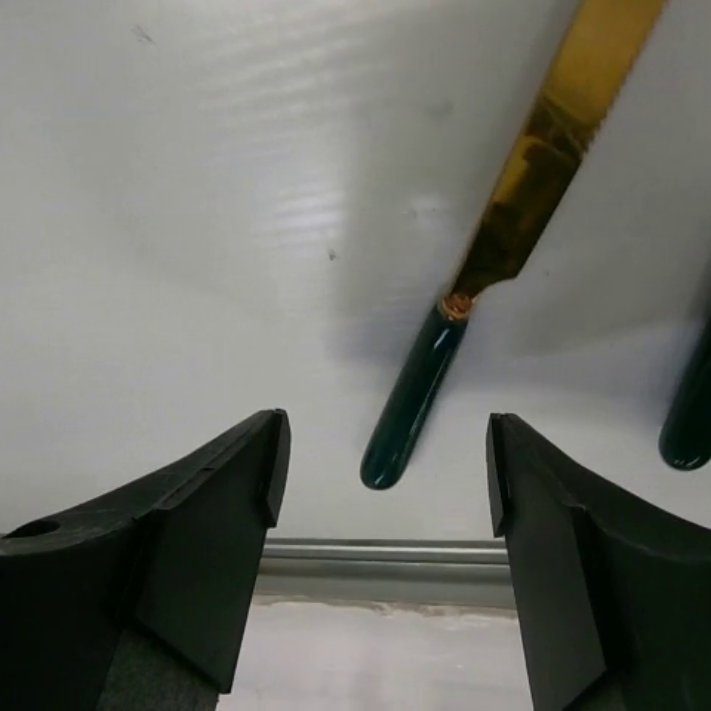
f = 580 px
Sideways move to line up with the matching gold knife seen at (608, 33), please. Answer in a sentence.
Lining my fingers up with the matching gold knife seen at (608, 33) takes a sideways move of 0.041 m right.
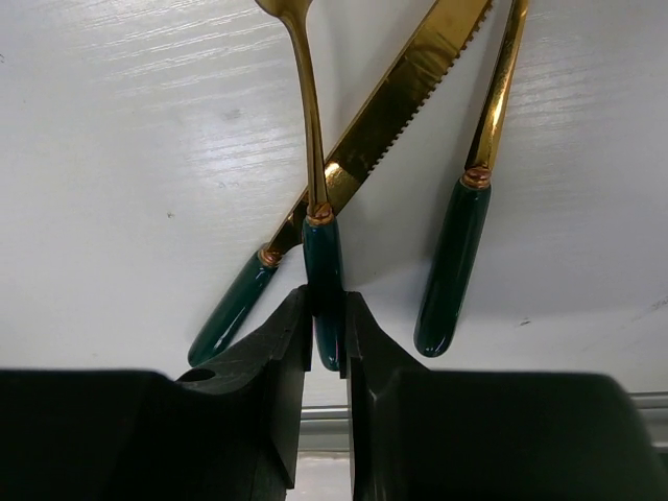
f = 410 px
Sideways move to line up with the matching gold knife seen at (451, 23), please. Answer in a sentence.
Lining my fingers up with the matching gold knife seen at (451, 23) takes a sideways move of 0.031 m right.
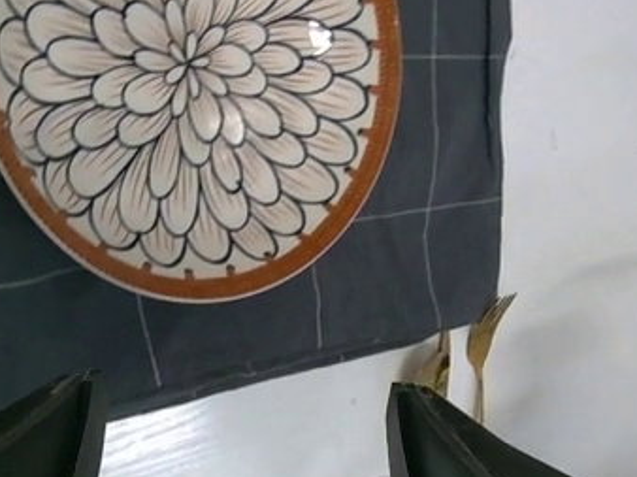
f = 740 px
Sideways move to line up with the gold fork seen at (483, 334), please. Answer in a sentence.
Lining my fingers up with the gold fork seen at (483, 334) takes a sideways move of 0.147 m right.
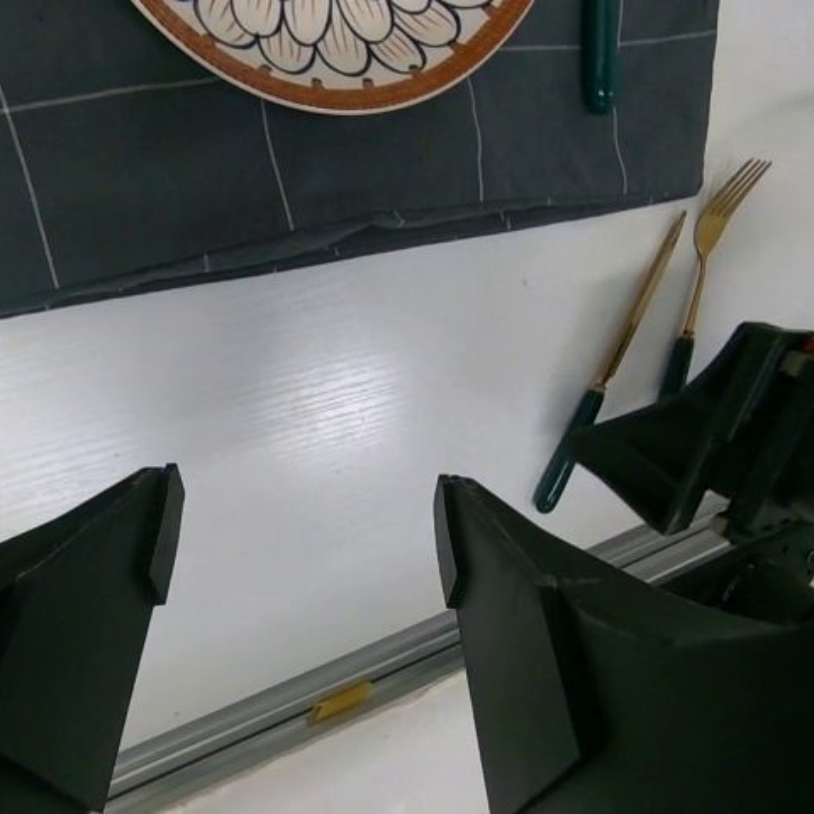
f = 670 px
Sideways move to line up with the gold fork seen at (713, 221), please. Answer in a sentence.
Lining my fingers up with the gold fork seen at (713, 221) takes a sideways move of 0.236 m right.
